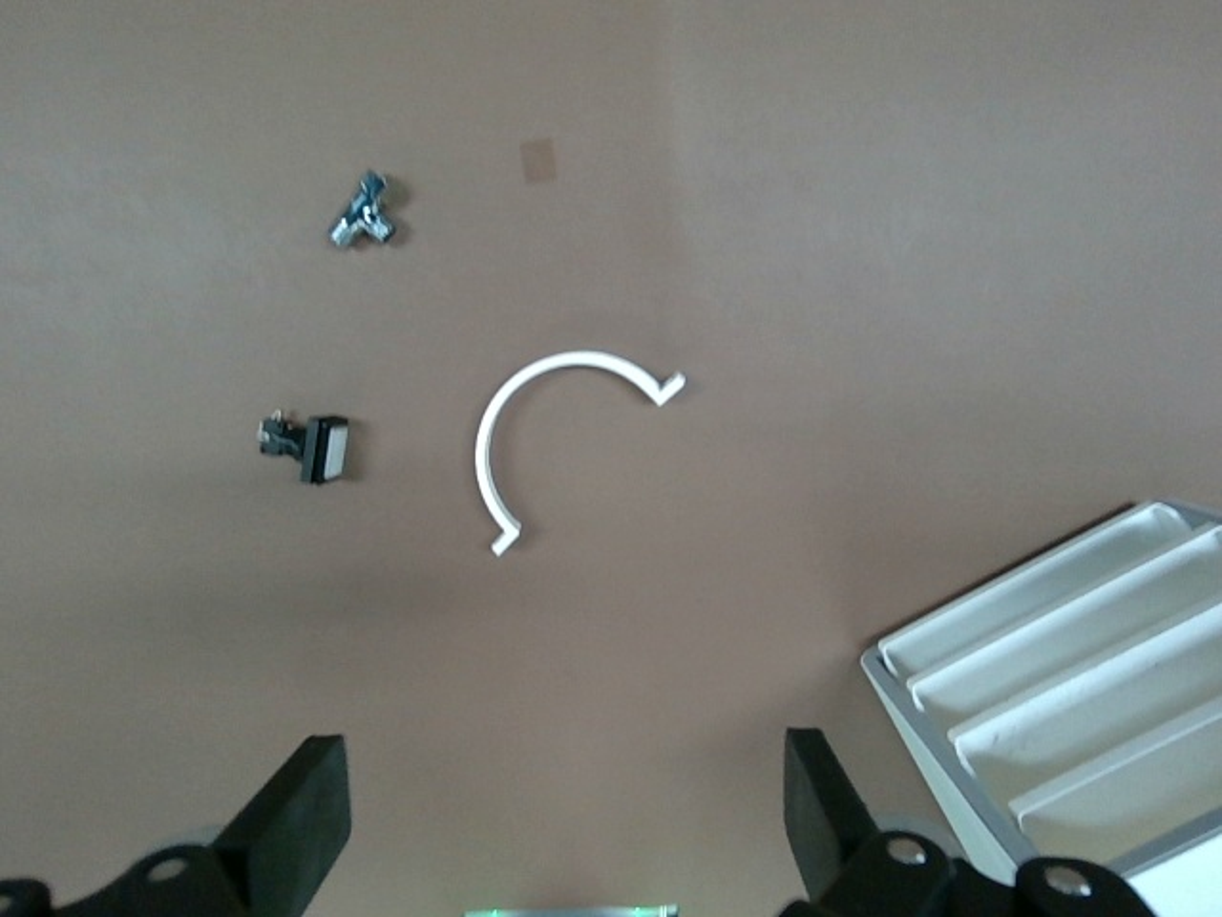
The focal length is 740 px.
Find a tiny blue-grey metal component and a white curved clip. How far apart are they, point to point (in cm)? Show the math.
Tiny blue-grey metal component: pixel (363, 218), depth ~ 53.0 cm
White curved clip: pixel (659, 392), depth ~ 55.8 cm
Offset in the image plane ~ 24.7 cm
Depth offset = 55.8 - 53.0 = 2.8 cm
Total distance = sqrt(offset in the image plane**2 + depth offset**2) = sqrt(24.7**2 + 2.8**2) = 24.9 cm
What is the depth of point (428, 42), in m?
0.522
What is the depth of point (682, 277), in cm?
55.7
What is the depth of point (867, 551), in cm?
60.3
